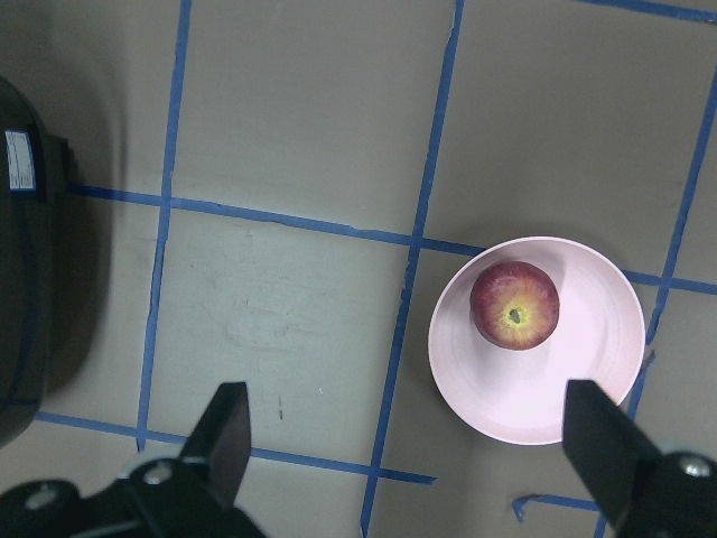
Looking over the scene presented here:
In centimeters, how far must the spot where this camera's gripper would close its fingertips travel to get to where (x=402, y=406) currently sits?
37.6

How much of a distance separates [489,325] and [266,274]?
0.214 meters

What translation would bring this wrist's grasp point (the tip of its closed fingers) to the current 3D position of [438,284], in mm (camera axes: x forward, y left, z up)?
(343, -56, 22)

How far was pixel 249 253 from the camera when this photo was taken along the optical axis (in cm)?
50.2

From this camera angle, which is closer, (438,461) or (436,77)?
(436,77)

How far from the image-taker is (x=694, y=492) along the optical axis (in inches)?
3.61

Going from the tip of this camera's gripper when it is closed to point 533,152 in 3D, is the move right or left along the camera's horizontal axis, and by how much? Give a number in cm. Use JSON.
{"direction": "right", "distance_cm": 14.1}

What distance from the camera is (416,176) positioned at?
48.7 centimetres

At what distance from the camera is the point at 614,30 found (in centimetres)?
46.3

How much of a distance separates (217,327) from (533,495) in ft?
1.183

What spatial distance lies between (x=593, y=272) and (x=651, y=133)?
0.137m

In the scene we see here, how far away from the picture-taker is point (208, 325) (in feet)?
1.684

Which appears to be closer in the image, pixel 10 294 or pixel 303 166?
pixel 10 294

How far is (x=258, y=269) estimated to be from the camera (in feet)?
1.653

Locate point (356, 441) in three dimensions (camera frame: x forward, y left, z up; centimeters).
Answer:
(52.8, 1.1, -17.5)

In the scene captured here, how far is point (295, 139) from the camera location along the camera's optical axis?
0.484 metres

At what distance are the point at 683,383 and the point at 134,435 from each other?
550 millimetres

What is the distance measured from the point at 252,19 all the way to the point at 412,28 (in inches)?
5.65

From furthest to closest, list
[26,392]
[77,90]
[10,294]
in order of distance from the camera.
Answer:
[77,90]
[26,392]
[10,294]

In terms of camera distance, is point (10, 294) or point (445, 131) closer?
point (10, 294)

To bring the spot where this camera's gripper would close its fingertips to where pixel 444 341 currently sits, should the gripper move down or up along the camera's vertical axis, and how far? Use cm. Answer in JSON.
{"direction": "down", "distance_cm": 3.2}

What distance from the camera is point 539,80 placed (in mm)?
471

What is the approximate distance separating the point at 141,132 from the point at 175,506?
1.528 feet

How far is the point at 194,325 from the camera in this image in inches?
20.22

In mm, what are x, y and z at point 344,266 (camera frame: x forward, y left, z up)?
(502, 22, 1)

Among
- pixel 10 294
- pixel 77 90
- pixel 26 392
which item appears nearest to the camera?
pixel 10 294

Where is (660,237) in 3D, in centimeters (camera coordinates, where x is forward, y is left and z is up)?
(49.0, -27.4, 2.8)
